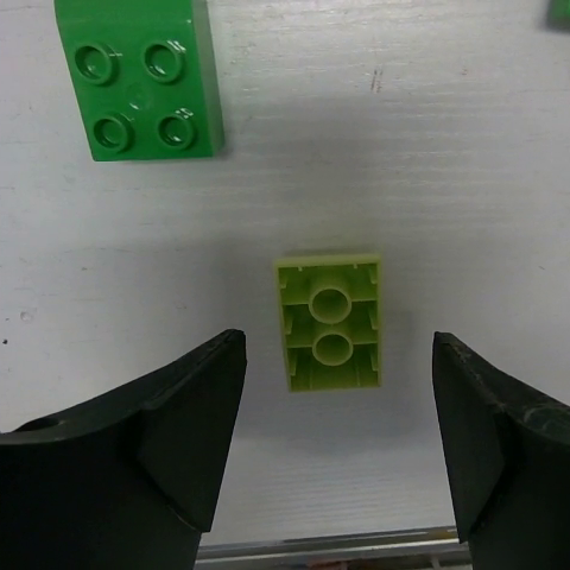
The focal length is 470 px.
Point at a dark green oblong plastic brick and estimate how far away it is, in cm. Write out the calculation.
Pixel: (139, 54)
Opposite edges: (74, 84), (215, 70)
Span in the image = sqrt((215 - 74)**2 + (84 - 70)**2) = 142 px
True span ~ 3.4 cm
Depth = focal length * true span / span in the image = 470 * 3.4 / 142 = 11.3 cm
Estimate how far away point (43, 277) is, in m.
0.16
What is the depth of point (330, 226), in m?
0.15
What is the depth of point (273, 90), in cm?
13.4
